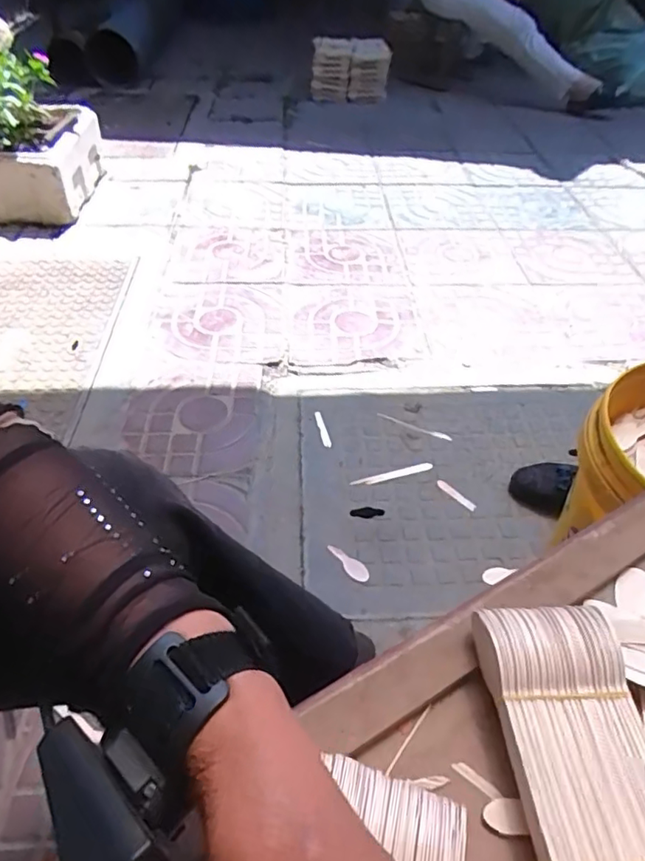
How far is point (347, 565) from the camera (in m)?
0.861
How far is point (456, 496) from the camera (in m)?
0.973
